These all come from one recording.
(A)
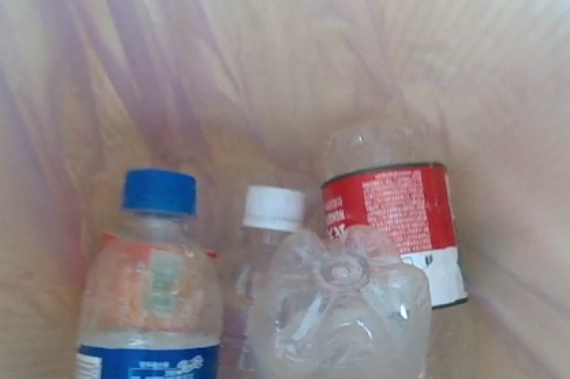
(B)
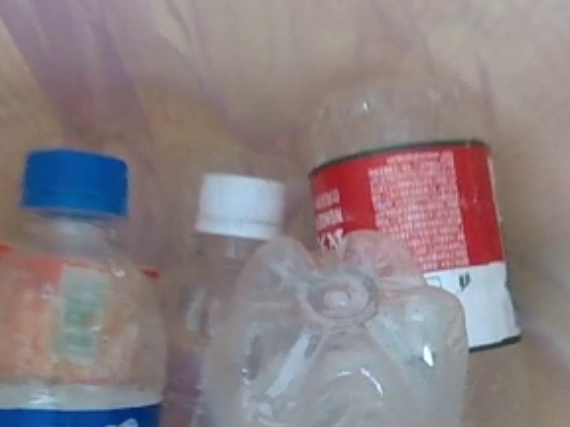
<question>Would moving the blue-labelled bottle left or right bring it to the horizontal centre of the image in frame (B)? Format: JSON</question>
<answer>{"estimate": "right"}</answer>
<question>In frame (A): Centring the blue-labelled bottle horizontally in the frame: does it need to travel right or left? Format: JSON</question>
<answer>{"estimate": "right"}</answer>
